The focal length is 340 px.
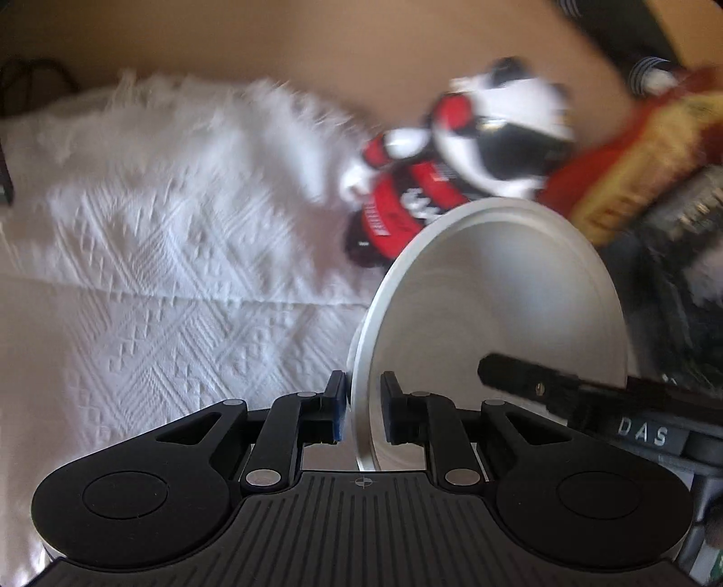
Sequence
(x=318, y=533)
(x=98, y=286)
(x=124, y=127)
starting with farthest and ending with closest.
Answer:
(x=98, y=286) → (x=124, y=127) → (x=318, y=533)

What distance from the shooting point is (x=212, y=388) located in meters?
0.238

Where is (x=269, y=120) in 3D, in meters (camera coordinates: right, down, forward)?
(-0.078, -0.144, 0.243)

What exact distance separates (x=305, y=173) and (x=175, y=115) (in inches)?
5.04

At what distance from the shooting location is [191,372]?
23.5 centimetres

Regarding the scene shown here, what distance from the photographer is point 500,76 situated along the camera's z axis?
14.5 centimetres

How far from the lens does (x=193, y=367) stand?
23.7 cm

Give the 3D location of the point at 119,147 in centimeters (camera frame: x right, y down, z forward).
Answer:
(-19.3, -11.7, 19.3)

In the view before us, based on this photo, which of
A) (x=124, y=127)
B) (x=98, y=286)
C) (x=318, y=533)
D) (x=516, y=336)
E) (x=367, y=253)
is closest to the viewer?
(x=318, y=533)

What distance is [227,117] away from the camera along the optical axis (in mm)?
223

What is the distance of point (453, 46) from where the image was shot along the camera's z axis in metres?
0.214

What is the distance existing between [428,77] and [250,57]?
15.0 centimetres

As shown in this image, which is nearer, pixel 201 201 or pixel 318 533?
pixel 318 533

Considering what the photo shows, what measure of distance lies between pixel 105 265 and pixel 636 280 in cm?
62.7

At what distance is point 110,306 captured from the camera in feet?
0.706

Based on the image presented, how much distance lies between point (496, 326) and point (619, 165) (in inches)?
5.12

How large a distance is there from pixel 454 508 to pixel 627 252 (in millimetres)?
494

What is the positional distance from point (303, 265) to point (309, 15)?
8.39 inches

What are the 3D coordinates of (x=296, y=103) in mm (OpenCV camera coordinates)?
(-55, -156, 238)

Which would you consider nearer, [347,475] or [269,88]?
[347,475]

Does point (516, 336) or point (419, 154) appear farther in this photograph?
point (419, 154)

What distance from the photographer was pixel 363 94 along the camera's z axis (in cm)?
25.8

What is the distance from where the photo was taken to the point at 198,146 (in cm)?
22.7
